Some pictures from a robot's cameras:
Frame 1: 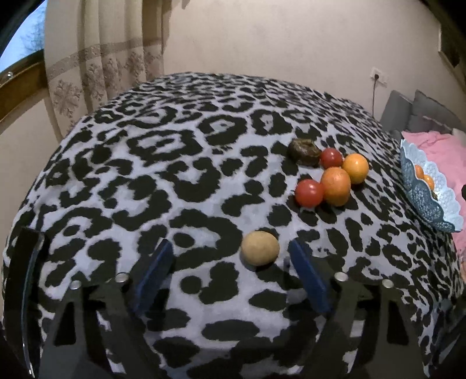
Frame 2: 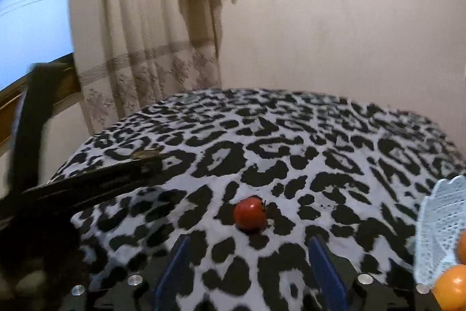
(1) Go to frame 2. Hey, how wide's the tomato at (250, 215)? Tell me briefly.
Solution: Close to 29 millimetres.
